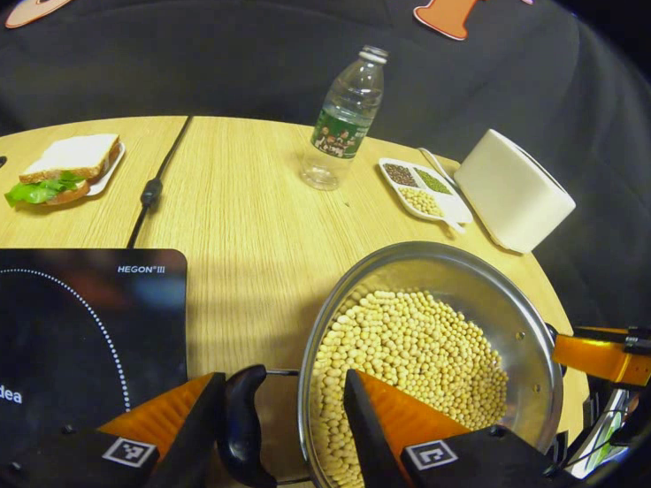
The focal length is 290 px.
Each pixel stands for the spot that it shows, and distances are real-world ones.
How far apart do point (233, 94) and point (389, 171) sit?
339mm

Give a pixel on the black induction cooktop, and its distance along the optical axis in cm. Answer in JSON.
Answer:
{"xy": [46, 337], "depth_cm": 9.9}

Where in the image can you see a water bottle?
(345, 120)

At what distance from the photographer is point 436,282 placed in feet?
0.862

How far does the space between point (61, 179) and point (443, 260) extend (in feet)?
1.319

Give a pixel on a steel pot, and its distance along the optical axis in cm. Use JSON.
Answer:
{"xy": [519, 328], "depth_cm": 23.6}

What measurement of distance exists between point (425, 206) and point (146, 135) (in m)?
0.437

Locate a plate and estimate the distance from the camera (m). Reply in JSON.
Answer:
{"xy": [106, 175], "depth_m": 0.250}

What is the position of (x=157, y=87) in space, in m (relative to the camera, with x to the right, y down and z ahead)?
(-0.300, -0.350, 0.390)

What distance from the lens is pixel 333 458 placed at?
0.134 m

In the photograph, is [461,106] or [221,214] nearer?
[221,214]

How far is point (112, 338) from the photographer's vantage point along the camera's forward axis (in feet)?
0.398

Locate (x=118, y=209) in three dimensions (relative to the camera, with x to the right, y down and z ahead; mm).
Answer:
(-210, -45, 232)

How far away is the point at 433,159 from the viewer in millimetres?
591

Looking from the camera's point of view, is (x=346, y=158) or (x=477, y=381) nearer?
(x=477, y=381)

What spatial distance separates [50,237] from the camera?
0.179 m

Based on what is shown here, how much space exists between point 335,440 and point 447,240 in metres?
0.328

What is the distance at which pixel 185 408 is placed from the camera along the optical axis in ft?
0.291

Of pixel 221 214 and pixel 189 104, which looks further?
pixel 189 104

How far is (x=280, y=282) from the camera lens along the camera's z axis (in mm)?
237

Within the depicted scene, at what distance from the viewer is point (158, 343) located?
13.2cm

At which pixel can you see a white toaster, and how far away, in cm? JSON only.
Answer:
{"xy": [513, 191], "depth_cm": 39.6}
